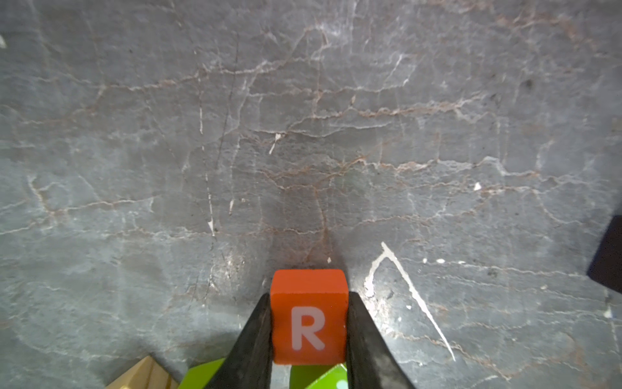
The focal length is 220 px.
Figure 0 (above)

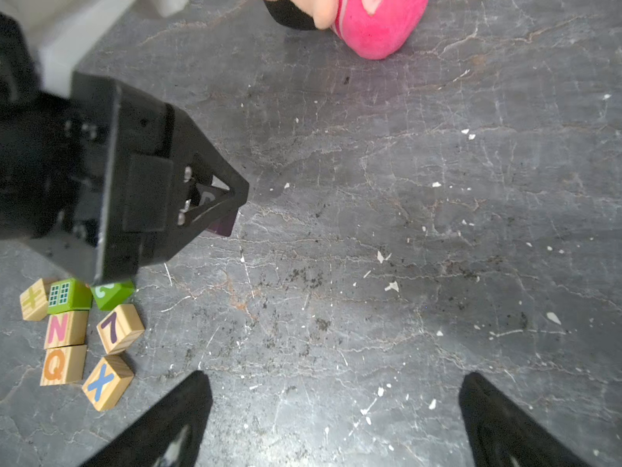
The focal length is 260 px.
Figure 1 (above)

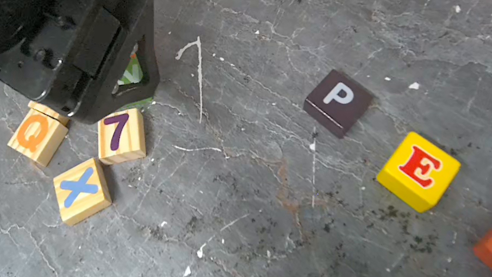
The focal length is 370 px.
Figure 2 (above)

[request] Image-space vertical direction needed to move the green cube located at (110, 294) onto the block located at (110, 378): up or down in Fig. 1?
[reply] down
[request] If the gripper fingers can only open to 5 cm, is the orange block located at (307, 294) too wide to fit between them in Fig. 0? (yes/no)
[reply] no
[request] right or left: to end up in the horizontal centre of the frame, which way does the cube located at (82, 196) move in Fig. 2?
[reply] right
